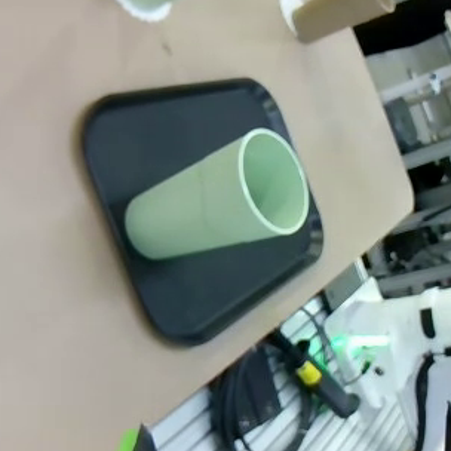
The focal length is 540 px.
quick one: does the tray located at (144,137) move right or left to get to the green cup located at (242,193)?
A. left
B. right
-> B. right
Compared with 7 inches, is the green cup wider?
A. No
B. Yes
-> A. No
